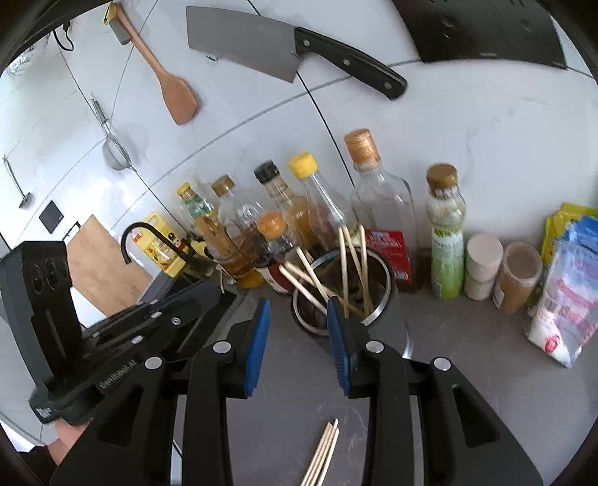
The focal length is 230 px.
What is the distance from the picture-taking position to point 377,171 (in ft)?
0.716

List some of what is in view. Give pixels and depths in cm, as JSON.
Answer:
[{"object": "counter", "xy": [467, 337], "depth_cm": 23.0}, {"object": "steel holder", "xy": [381, 310], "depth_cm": 17.3}]

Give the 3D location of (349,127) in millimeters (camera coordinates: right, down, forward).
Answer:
(62, -141, 237)

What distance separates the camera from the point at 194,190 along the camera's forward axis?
1.793 feet

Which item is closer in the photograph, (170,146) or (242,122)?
(242,122)

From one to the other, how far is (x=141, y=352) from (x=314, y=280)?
17.9 cm

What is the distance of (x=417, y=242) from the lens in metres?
0.287

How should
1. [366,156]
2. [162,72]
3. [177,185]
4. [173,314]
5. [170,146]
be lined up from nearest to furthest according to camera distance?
[173,314], [366,156], [162,72], [170,146], [177,185]

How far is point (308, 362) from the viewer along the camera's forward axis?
1.092 feet

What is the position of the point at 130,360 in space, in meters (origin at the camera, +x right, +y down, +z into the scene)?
(-0.085, 0.058, 0.084)

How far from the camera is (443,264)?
0.242 meters

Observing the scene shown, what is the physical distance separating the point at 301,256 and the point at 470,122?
229 mm

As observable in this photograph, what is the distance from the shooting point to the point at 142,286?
725mm

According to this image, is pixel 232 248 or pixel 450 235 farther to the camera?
pixel 232 248

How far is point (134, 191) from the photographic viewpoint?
69.3 cm

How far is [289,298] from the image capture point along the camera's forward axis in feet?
1.477

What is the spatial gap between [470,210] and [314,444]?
371 millimetres

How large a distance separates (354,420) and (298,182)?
358mm
